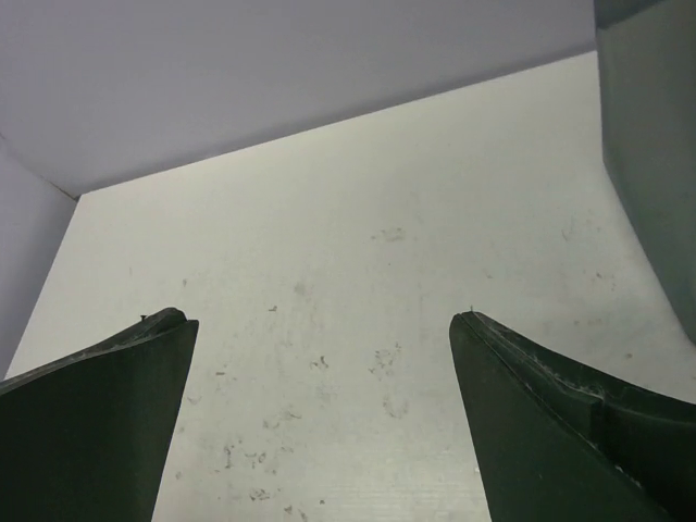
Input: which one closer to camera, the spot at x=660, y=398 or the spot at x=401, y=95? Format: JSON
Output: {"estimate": "spot at x=660, y=398"}
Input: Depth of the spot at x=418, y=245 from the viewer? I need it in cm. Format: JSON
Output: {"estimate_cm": 51}
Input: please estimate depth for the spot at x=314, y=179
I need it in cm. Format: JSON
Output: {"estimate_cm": 62}
